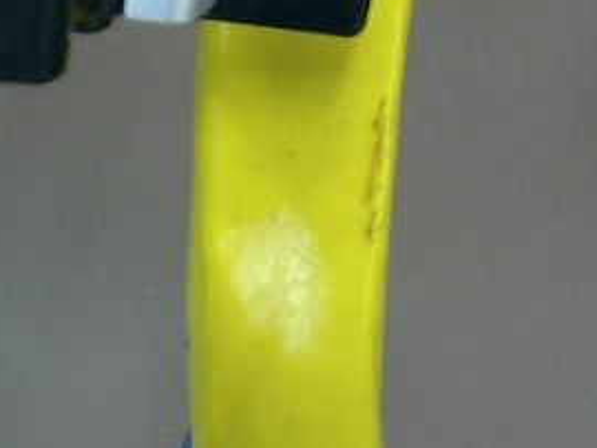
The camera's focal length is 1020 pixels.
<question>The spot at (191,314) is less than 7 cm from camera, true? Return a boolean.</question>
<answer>False</answer>
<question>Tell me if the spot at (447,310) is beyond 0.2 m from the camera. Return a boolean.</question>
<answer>True</answer>
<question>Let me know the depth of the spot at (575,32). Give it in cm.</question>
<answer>36.4</answer>
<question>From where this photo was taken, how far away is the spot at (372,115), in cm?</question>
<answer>15.0</answer>
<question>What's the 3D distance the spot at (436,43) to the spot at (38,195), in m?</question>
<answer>0.211</answer>
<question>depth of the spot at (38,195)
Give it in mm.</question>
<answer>487</answer>
